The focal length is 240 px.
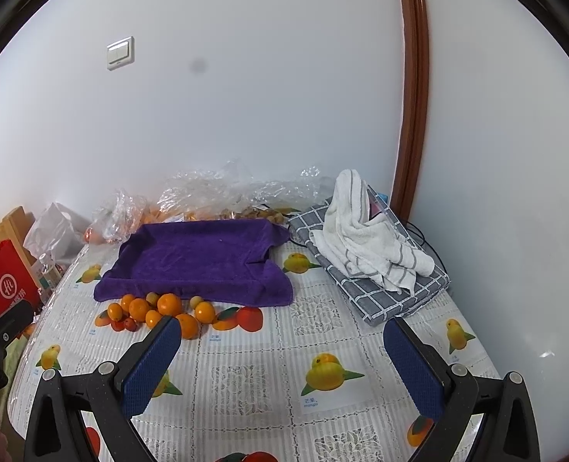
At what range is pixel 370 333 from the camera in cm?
32.8

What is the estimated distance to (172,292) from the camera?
1.232ft

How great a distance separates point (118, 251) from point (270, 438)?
539mm

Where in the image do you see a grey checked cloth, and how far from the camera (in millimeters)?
(413, 292), 361 millimeters

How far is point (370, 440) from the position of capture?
0.604ft

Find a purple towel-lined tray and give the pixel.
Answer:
(197, 263)

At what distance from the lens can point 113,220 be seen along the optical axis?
1.687ft

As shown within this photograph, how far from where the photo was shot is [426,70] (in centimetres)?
45.1

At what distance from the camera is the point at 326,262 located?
43.5 cm

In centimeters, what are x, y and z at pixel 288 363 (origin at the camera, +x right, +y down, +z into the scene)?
(0.5, 18.1, 29.1)

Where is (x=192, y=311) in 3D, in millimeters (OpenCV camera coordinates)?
(-155, 134, 364)

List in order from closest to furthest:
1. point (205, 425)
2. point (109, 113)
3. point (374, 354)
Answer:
point (205, 425), point (374, 354), point (109, 113)

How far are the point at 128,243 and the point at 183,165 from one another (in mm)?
259

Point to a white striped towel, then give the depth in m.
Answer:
(371, 243), 0.400 m

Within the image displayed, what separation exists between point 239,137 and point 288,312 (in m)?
0.45

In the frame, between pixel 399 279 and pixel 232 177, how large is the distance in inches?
17.07

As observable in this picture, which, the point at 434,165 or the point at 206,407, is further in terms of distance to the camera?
the point at 434,165

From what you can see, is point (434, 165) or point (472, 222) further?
point (434, 165)

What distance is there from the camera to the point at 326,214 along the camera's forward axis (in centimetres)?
54.4

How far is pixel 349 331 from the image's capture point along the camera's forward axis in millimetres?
334
